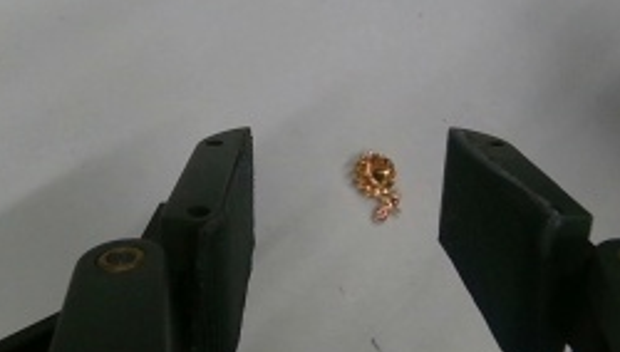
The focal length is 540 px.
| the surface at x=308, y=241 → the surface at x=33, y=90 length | 3.2 inches |
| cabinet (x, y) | not in frame |
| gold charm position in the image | x=375, y=179 |
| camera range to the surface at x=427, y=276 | 6.6 inches |
